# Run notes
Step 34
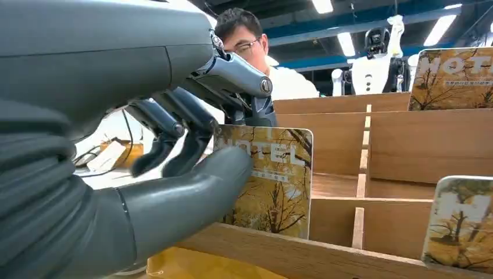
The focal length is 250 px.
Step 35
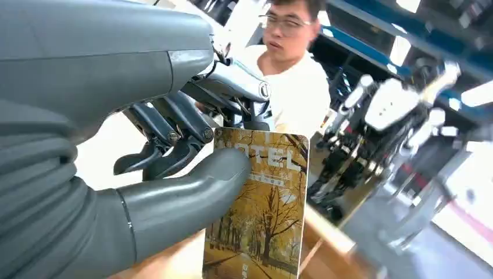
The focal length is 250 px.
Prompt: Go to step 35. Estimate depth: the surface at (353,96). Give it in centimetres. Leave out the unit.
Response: 212.4

